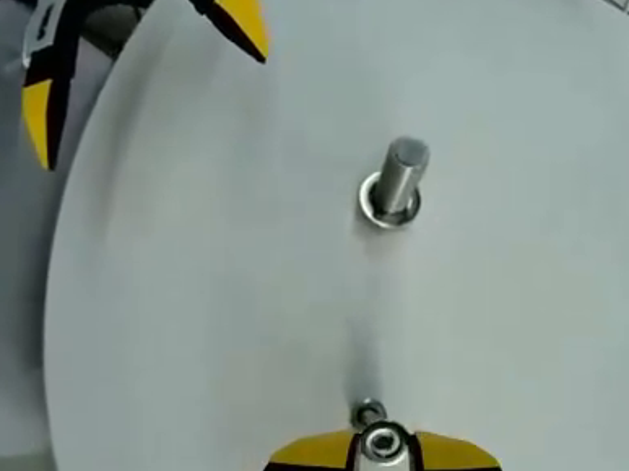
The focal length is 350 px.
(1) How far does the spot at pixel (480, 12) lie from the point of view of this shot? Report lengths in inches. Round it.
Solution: Approximately 11 in.
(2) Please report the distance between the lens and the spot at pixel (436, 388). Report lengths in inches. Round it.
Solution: Close to 7 in.
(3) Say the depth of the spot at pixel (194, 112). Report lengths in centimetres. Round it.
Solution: Looks like 24 cm.
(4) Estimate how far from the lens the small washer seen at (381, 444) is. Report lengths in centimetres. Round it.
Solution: Looks like 11 cm.
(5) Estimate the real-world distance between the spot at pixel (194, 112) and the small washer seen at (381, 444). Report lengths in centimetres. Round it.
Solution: Around 24 cm.
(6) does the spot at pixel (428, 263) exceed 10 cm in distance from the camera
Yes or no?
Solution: yes
